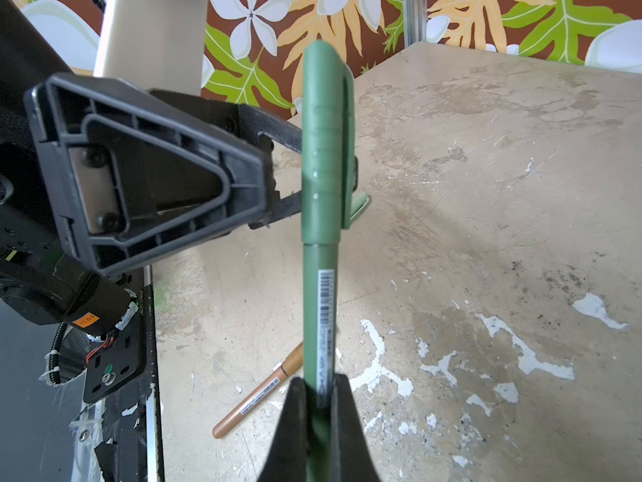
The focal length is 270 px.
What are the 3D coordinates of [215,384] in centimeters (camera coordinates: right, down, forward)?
(-10.9, 13.8, 27.7)

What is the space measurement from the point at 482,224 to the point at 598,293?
105 millimetres

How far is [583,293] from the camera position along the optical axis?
0.23 meters

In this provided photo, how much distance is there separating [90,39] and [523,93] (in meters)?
0.68

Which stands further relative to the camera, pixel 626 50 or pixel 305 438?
pixel 626 50

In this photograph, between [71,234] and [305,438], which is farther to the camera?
[71,234]

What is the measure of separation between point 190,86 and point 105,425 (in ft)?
1.10

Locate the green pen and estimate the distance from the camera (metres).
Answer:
(319, 301), 0.086 metres

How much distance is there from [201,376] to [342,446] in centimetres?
27.5

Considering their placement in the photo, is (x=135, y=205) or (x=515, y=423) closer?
(x=135, y=205)

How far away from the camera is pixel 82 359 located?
347mm

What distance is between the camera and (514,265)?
0.870 feet

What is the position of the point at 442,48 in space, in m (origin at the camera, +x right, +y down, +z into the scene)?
(0.259, -0.385, 0.587)

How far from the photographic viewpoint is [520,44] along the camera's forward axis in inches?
20.10

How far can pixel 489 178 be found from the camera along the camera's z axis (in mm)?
336

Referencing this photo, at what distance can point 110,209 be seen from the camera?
0.10 m

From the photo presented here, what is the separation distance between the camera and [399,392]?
0.748 ft

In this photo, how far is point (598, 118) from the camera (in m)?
0.35
